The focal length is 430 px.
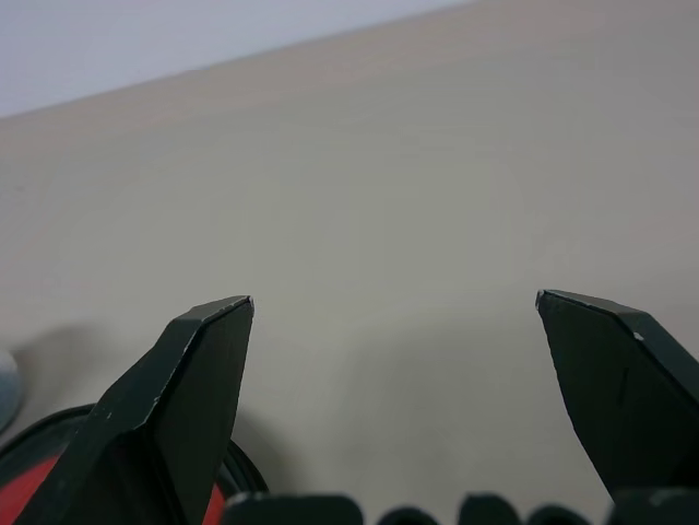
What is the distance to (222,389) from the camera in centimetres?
7.9

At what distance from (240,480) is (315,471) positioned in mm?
24

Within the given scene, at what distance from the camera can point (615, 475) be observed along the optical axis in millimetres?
73

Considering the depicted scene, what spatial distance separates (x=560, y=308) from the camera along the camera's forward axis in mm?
92

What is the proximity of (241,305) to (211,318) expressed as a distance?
0.017 metres

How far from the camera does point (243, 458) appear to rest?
5.71 inches

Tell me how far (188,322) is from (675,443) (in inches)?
3.08

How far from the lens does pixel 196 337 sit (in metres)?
0.071

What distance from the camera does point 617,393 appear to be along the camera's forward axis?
72mm

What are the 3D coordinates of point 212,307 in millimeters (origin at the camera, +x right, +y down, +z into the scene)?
(-27, 9, 88)

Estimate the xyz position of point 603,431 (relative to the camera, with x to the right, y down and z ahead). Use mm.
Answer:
(46, 30, 76)

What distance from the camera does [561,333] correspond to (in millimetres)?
91

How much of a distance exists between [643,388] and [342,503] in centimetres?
5.2

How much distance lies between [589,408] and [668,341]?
2.0 cm

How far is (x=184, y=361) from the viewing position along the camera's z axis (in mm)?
66

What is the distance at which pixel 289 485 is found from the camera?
0.144 metres

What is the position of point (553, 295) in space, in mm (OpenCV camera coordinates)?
(47, 8, 96)
